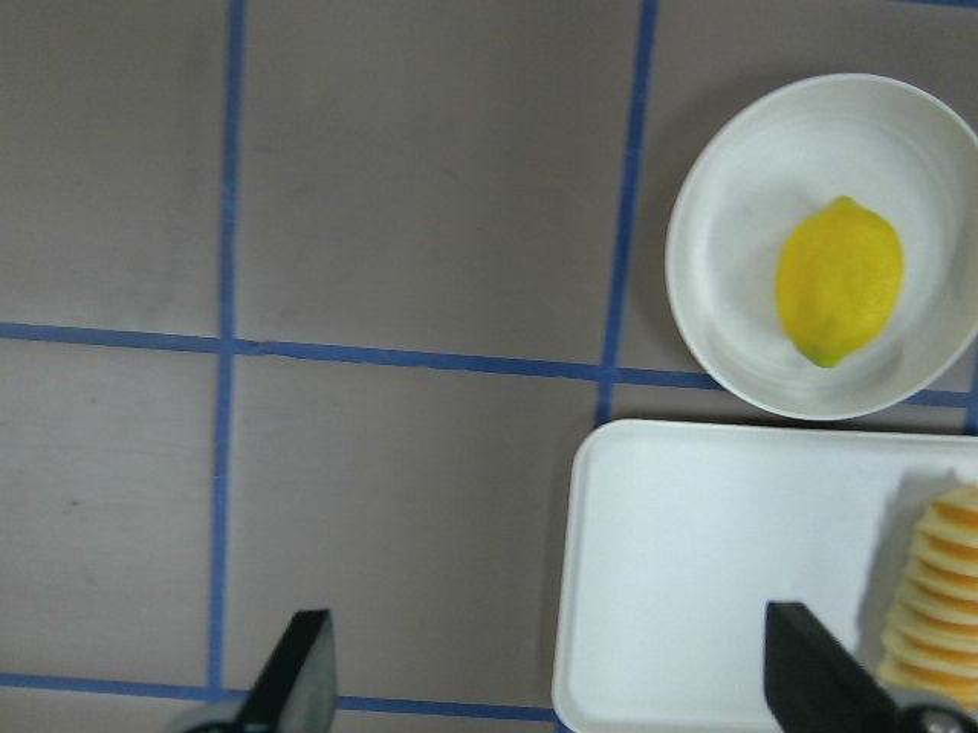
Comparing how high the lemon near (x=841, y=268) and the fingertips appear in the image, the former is higher.
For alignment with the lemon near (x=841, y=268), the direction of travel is right.
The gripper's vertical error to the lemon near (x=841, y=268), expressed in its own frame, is 3.5 in up.
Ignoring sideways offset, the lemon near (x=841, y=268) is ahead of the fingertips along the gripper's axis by 8.9 in.
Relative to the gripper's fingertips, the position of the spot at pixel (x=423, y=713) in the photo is lower.
